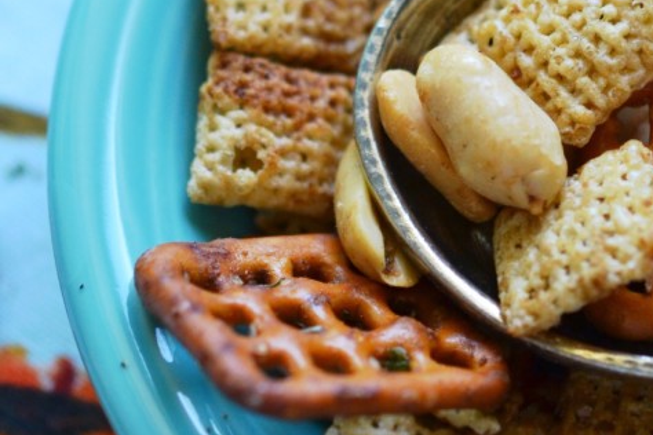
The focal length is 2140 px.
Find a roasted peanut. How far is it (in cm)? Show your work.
Pixel: (491, 128)
Opposite edges: (429, 52), (550, 201)
Span in pixels = sqrt((550 - 429)^2 + (201 - 52)^2) = 192 px
Physical span: about 1.7 cm
Depth = focal length * physical span / span in pixels = 2140 * 1.7 / 192 = 18.9 cm
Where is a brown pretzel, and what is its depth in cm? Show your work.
Pixel: (314, 329)
Opposite edges: (134, 278), (507, 386)
Span in pixels = sqrt((507 - 134)^2 + (386 - 278)^2) = 388 px
Physical span: about 3.4 cm
Depth = focal length * physical span / span in pixels = 2140 * 3.4 / 388 = 18.8 cm
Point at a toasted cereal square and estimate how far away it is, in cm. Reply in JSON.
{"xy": [595, 26], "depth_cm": 19.2}
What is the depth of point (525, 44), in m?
0.195
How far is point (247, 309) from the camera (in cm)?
18.4
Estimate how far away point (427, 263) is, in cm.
19.5
